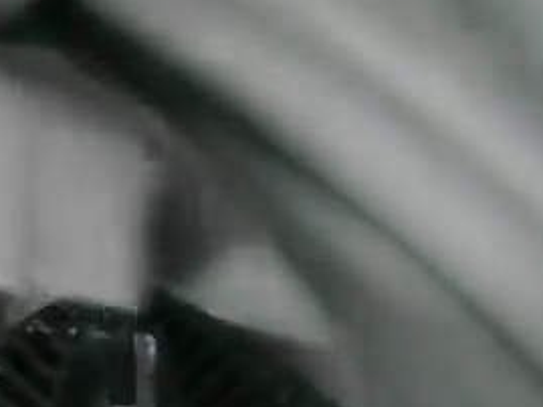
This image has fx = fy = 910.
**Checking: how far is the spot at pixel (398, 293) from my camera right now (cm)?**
12.1

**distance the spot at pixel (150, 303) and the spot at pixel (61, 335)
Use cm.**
1.4

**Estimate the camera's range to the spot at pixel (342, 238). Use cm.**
11.9

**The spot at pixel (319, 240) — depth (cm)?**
12.0

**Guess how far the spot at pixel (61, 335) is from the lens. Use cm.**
11.6

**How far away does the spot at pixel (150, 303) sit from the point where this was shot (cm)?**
12.4

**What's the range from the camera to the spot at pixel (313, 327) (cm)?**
12.4

